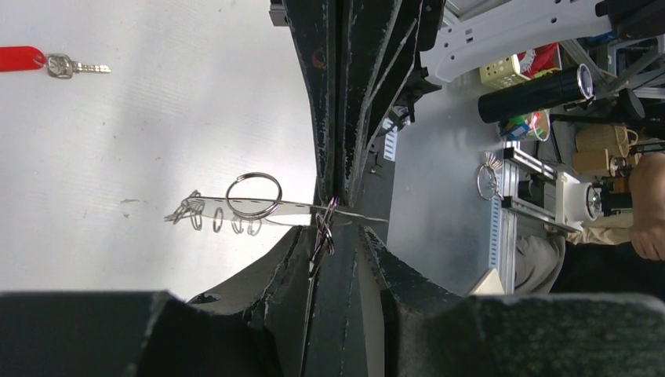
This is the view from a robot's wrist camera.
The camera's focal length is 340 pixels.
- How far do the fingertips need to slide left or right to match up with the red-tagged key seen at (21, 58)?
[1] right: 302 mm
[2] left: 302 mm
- 2
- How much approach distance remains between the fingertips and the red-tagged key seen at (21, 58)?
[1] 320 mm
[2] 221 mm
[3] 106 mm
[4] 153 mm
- 2
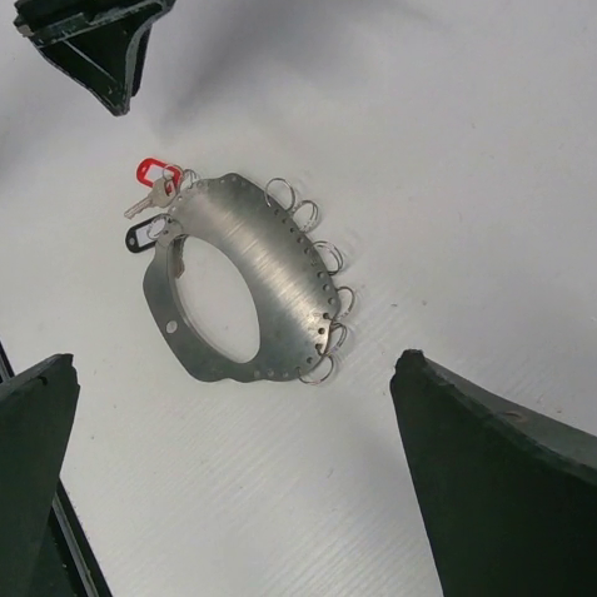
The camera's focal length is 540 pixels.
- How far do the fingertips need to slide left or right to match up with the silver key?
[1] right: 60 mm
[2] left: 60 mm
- 2
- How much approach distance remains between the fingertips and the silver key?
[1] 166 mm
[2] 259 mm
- 2
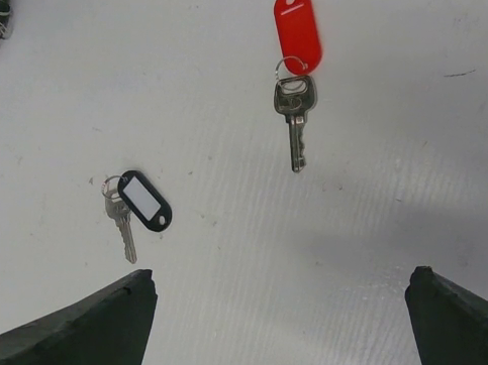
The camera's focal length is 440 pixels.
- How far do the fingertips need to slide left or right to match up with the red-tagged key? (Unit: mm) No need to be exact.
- right: 7 mm
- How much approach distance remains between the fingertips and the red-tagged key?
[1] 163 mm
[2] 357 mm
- 1
